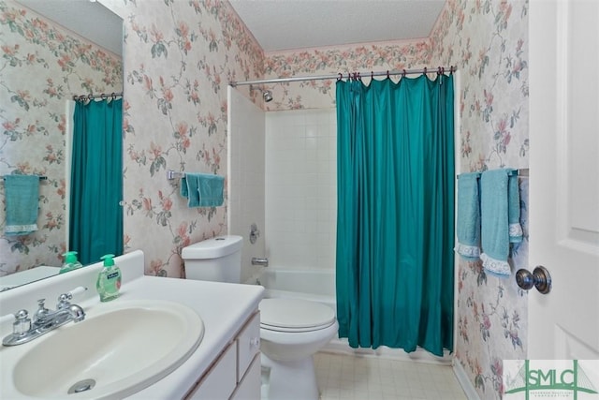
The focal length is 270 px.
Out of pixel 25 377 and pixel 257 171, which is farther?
pixel 257 171

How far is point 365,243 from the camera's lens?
1.76m

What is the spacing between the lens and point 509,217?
3.36ft

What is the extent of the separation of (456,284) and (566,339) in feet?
4.12

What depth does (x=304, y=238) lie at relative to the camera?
255 cm

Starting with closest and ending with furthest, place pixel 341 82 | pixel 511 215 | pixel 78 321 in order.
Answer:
pixel 78 321 < pixel 511 215 < pixel 341 82

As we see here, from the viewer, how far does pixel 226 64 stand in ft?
6.12

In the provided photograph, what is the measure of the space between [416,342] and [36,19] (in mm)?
2280

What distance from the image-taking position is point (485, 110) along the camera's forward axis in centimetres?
131

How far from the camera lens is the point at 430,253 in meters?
1.72

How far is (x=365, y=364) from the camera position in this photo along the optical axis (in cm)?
177

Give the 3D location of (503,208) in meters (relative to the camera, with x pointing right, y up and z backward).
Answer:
(0.78, -0.03, -1.03)

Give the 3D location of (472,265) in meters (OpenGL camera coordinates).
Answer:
(0.96, -0.36, -1.48)

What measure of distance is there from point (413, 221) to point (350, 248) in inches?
17.1

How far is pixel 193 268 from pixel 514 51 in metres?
1.68

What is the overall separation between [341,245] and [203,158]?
1.03 metres

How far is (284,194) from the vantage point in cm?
258

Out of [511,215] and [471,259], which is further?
[471,259]

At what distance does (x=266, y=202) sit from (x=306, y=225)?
45 cm

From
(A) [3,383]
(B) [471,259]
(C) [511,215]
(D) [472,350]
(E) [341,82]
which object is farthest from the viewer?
(E) [341,82]

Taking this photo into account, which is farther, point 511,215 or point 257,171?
point 257,171

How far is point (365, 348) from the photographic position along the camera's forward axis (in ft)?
6.10

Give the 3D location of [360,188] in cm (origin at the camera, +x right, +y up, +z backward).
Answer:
(40, 7, -176)
